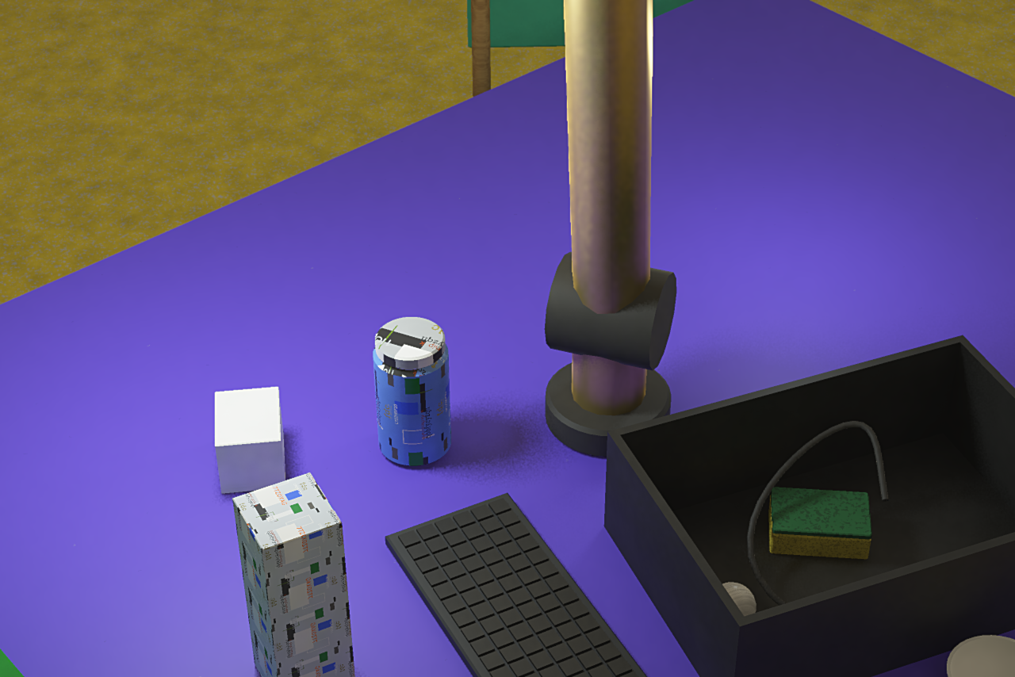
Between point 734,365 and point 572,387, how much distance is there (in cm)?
19.9

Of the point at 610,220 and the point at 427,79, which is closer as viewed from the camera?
the point at 610,220

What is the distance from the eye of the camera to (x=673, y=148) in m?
2.273

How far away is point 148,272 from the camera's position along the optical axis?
2.072 metres

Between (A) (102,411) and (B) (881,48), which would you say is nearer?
(A) (102,411)

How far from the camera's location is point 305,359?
6.383ft

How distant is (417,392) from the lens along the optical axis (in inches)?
68.71

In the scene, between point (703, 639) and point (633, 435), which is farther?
point (633, 435)

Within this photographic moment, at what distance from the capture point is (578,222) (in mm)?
1672

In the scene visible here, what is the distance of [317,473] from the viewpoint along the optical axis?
180.3cm

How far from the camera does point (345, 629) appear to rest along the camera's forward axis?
153.4cm

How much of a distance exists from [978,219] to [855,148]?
0.651 feet

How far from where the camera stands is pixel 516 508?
1.742m

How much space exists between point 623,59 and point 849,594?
0.484 m

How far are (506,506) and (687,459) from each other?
179 mm

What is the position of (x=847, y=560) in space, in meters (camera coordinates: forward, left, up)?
(1.701, -0.317, -0.207)

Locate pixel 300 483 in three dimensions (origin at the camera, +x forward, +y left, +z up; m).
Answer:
(1.497, 0.170, -0.119)
